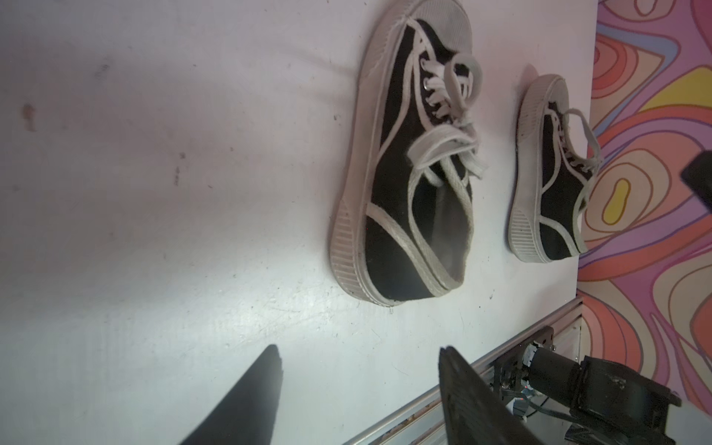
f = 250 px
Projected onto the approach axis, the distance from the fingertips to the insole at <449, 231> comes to 8.8 centimeters.
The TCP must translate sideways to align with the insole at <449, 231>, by 6.4 centimeters to the right.
